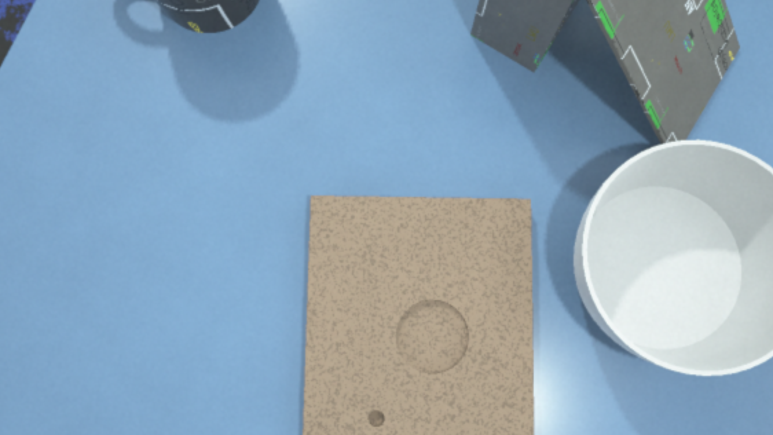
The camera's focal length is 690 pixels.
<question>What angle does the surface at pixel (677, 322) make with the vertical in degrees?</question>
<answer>90</answer>
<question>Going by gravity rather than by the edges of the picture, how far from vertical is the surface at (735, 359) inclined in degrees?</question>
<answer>7</answer>
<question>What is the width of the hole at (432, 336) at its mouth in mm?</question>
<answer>46</answer>
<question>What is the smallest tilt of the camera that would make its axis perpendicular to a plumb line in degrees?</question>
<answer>80</answer>
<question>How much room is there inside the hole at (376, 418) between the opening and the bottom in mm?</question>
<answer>6</answer>
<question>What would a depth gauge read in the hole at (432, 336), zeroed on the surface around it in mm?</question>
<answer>4</answer>
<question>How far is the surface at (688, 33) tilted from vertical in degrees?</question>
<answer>42</answer>
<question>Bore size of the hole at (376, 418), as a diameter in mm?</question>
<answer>10</answer>
